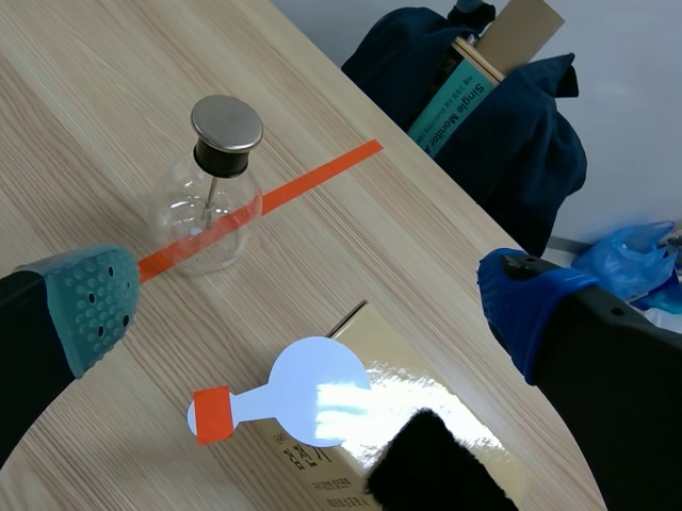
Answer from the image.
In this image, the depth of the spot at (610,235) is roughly 69.3 in.
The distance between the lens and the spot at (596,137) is 51.5 in.
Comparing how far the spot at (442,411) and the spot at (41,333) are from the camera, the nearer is the spot at (41,333).
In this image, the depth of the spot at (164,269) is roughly 14.8 in.
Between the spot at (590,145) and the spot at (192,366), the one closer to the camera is the spot at (192,366).
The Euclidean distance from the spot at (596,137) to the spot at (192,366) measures 55.4 in.
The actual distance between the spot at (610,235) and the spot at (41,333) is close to 80.9 in.
